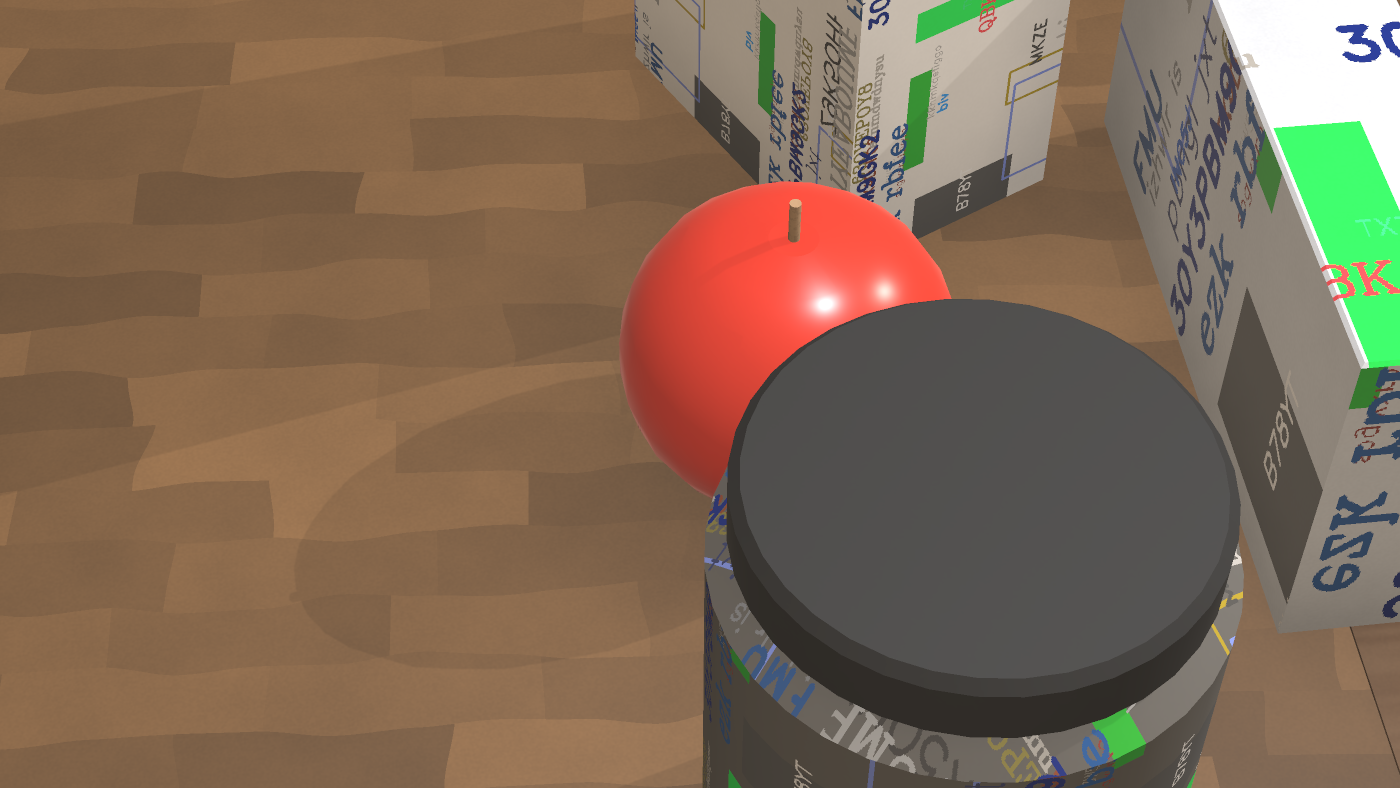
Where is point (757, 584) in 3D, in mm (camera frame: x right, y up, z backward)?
(9, -30, -377)

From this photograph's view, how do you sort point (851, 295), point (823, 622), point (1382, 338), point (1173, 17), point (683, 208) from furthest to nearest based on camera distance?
point (683, 208)
point (1173, 17)
point (851, 295)
point (1382, 338)
point (823, 622)

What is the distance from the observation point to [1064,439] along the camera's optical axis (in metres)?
0.392

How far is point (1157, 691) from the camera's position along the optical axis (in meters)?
0.379

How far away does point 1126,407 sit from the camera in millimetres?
397

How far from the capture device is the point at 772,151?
1.963 feet

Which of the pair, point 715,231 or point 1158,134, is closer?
point 715,231

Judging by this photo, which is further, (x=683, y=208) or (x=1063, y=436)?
(x=683, y=208)

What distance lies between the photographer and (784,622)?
1.227ft

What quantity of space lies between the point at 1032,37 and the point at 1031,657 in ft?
0.802

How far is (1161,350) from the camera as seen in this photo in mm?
577

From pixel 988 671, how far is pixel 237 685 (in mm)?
208

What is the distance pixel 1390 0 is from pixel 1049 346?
171mm

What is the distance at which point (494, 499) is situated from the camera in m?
0.547

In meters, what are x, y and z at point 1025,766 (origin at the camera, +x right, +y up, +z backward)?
(0.050, -0.057, -0.373)

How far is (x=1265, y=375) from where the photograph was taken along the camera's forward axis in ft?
1.686

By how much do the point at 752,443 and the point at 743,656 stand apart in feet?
0.113
